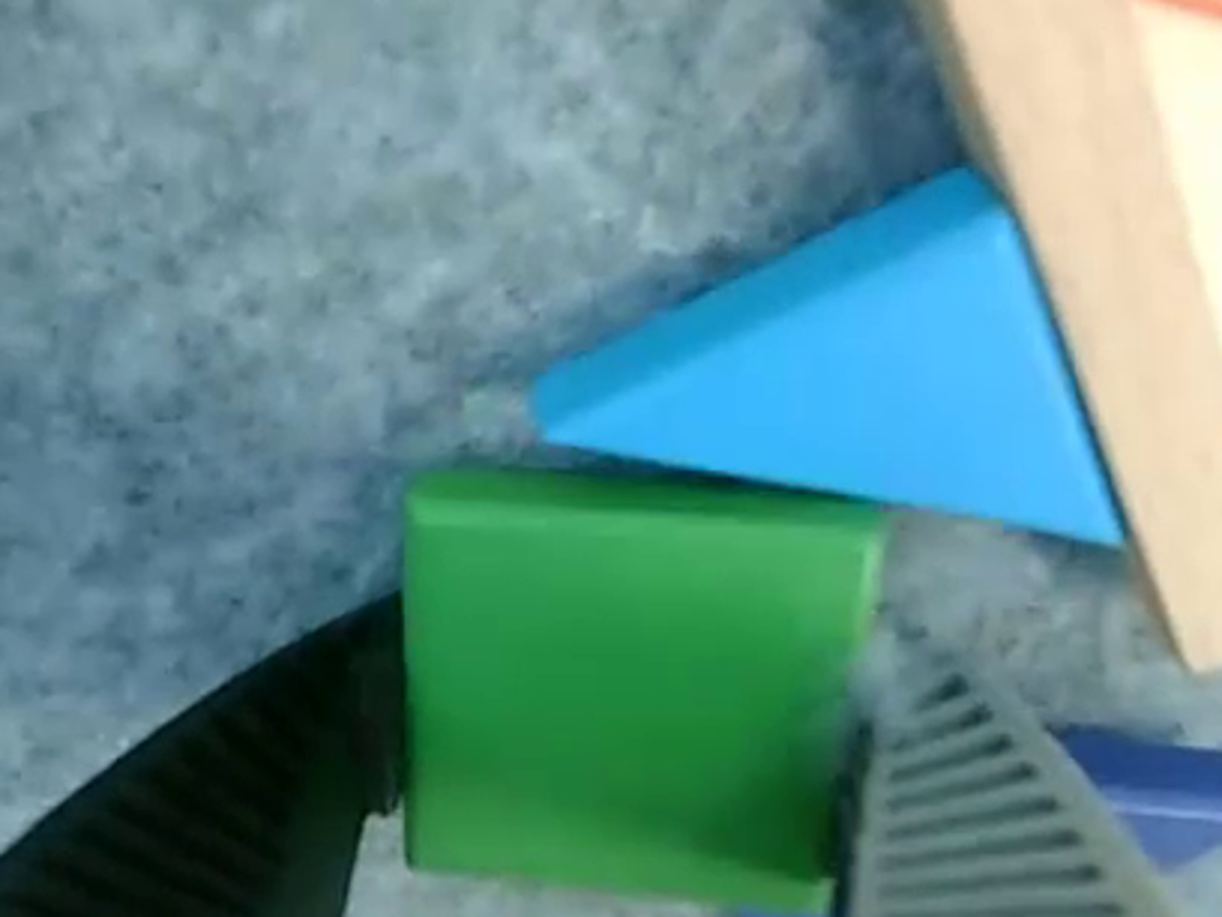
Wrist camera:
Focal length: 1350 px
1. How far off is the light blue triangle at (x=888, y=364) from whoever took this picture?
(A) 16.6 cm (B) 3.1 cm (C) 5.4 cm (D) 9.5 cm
D
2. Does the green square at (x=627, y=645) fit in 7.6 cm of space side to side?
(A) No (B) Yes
B
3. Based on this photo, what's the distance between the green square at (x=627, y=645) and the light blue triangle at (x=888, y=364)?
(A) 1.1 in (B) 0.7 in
A
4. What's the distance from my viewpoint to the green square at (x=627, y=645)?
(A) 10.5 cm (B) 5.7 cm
A
